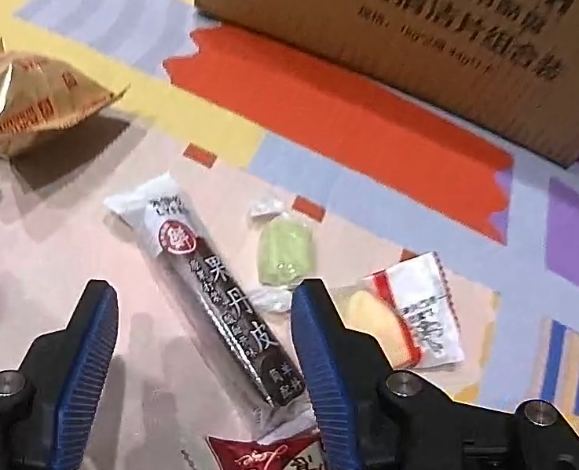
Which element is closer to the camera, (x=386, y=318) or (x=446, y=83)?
(x=386, y=318)

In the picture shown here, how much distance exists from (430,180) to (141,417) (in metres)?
0.162

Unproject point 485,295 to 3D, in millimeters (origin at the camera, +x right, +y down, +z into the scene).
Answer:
(87, 28, 201)

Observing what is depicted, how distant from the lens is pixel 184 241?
0.160 m

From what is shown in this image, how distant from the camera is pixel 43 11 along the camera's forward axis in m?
0.218

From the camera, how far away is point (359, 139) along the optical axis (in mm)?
225

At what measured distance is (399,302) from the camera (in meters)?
0.179

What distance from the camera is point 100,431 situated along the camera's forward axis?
0.140 meters

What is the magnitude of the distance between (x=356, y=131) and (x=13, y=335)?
0.172 m

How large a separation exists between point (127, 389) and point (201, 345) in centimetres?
2.9

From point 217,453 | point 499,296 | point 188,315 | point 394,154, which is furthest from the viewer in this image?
point 394,154

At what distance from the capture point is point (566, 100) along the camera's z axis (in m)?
0.213

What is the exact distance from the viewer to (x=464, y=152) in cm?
23.9

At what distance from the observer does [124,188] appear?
18.2 cm

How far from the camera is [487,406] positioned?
177mm

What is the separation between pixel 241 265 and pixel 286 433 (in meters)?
0.066

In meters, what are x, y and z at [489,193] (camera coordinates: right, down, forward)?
(0.102, -0.018, 0.230)

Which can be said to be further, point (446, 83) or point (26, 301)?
point (446, 83)

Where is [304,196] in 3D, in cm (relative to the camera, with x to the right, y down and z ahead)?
(0.6, -1.6, 20.2)

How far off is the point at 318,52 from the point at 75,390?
0.696 feet

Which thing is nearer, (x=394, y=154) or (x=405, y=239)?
(x=405, y=239)

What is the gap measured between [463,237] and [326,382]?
0.147m

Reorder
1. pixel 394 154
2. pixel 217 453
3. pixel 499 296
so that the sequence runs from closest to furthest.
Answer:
pixel 217 453 < pixel 499 296 < pixel 394 154
